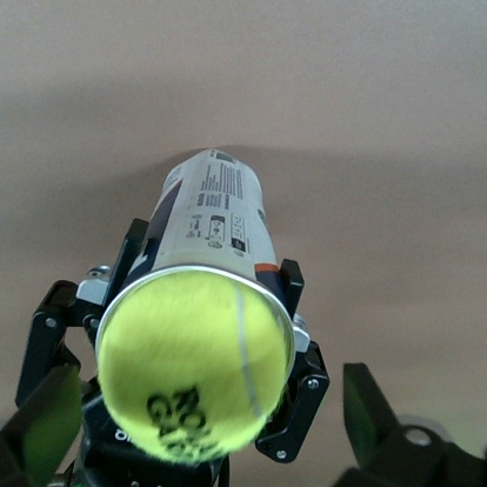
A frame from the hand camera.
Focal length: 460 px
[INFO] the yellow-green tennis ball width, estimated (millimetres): 68
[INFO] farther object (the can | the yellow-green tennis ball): can
